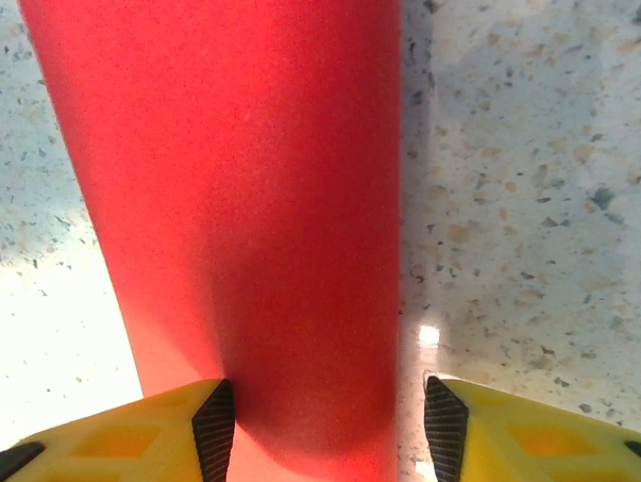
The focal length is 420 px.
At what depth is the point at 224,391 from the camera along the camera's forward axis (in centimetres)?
8.7

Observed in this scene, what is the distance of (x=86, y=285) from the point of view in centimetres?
14.2

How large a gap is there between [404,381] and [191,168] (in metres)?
0.074

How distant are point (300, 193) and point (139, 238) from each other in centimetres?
5.0

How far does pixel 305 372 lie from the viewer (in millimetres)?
93

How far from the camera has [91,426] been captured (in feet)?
0.224

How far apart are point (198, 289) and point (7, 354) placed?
0.135 meters

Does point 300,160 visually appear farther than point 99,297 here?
No

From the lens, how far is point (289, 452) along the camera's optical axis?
10.2 cm

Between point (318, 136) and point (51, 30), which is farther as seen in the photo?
point (51, 30)

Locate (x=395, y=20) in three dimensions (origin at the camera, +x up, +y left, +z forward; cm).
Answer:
(4.0, -1.4, 7.6)

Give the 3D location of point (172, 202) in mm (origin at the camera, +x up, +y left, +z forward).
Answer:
(9, 34, 95)

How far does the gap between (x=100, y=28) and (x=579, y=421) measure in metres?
0.120

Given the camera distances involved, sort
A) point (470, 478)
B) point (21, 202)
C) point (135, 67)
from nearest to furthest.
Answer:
1. point (470, 478)
2. point (135, 67)
3. point (21, 202)

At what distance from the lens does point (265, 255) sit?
0.086m

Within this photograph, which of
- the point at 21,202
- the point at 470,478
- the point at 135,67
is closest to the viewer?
the point at 470,478

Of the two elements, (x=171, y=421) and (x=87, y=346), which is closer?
(x=171, y=421)

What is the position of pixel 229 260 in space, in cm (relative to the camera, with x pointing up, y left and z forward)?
(-0.4, 2.0, 9.1)

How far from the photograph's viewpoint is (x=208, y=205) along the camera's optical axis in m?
0.090

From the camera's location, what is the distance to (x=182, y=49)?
8.0cm

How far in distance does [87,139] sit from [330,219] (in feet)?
0.218

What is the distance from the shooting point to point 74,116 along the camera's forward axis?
10.2cm
